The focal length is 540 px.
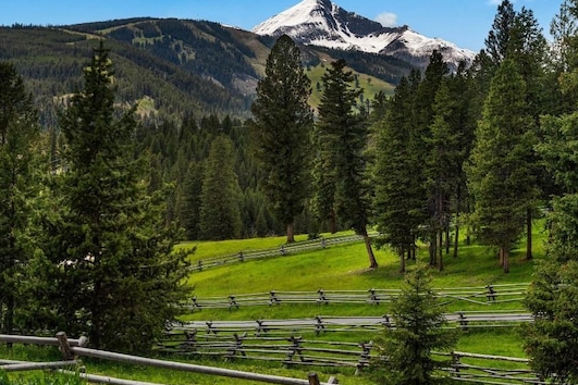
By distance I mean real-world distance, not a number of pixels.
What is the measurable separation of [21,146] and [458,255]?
32.7 meters

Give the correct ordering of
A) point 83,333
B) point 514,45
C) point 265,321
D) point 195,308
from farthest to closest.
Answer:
point 514,45
point 195,308
point 265,321
point 83,333

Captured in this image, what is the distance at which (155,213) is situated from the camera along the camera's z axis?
2016 cm

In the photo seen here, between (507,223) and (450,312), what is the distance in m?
8.63

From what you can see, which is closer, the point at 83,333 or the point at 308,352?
the point at 83,333

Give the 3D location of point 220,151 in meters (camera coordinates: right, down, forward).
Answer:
(-9.38, -5.58, 73.77)

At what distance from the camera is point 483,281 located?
34313 mm

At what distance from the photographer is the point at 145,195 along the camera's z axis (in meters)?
20.6

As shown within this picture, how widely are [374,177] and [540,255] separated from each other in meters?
12.0

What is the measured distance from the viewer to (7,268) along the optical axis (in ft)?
72.7

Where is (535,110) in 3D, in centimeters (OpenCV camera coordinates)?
(2003, -670, 4461)

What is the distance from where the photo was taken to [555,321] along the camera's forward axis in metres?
14.1

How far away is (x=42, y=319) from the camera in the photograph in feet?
60.6

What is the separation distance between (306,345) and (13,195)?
15418 millimetres

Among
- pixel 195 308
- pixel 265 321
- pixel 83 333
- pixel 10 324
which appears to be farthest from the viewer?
pixel 195 308

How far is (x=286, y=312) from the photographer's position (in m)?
34.3

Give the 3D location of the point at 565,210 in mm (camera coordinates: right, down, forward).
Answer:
(7181, 464, 14289)

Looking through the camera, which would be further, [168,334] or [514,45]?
[514,45]

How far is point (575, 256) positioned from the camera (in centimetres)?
1496

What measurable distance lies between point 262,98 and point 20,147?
104 ft

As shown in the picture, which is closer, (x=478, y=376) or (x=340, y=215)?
(x=478, y=376)

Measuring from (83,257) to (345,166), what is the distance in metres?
24.3

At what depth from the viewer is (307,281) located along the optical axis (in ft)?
137
